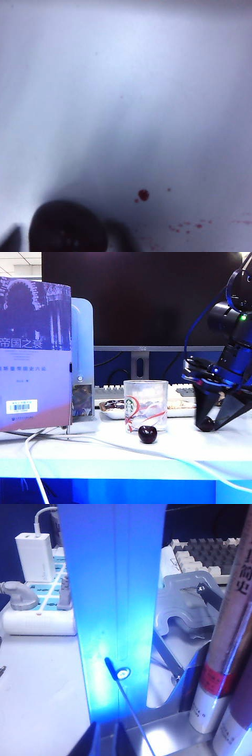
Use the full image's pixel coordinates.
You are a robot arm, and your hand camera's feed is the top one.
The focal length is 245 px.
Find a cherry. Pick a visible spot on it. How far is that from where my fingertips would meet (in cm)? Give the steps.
Where the fingertips would meet: at (69, 224), depth ≈ 9.6 cm
Cherry: at (68, 230), depth ≈ 9.0 cm
Forward = object depth − fingertip depth = 9.0 − 9.6 = -0.6 cm
Right of the fingertips ≈ 0.0 cm
Down from the fingertips ≈ 0.0 cm
Distance = √(forward² + right² + down²) = √((-0.6)² + 0.0² + 0.0²) = 0.6 cm
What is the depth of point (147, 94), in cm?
10.3
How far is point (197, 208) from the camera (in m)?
0.10
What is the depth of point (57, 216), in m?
0.09
